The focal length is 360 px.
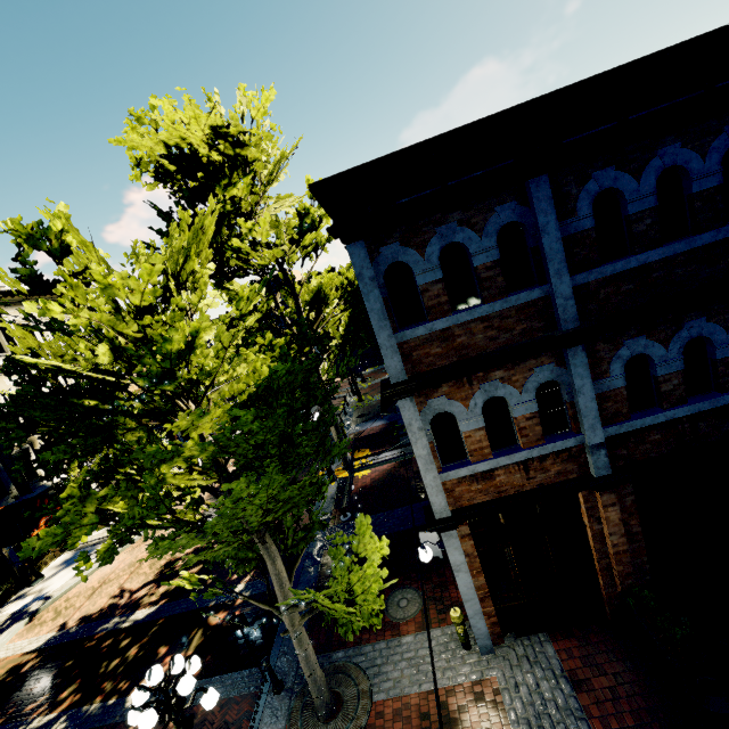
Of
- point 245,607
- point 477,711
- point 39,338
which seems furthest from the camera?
point 39,338

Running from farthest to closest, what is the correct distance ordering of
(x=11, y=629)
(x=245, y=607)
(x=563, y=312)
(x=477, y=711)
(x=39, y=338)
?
(x=39, y=338)
(x=11, y=629)
(x=245, y=607)
(x=477, y=711)
(x=563, y=312)

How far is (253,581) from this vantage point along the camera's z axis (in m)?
12.5

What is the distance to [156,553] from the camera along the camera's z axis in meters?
5.14

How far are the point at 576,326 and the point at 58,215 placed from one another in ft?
26.0

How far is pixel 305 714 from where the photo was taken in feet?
25.2

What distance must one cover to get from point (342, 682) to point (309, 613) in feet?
7.84

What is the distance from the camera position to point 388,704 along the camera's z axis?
7375 mm

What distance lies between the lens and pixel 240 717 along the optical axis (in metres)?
8.21

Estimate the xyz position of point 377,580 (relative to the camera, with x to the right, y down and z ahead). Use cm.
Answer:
(21, 354, 598)

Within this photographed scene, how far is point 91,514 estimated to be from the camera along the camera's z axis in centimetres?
483

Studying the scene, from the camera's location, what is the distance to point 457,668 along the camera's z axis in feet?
24.9

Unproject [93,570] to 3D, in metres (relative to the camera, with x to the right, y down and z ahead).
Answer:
(-12.32, 9.36, 16.59)

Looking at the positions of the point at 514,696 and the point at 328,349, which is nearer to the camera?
the point at 514,696

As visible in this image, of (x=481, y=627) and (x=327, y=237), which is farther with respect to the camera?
(x=327, y=237)

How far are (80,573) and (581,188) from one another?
29.9 feet

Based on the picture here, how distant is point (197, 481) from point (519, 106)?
747 cm

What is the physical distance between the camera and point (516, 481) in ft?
22.7

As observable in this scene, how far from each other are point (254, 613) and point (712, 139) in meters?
15.0

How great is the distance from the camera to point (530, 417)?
21.8ft

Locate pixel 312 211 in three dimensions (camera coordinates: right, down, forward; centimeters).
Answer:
(-215, -634, 1509)

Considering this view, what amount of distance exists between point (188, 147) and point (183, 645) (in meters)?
16.3

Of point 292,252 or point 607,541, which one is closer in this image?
point 607,541
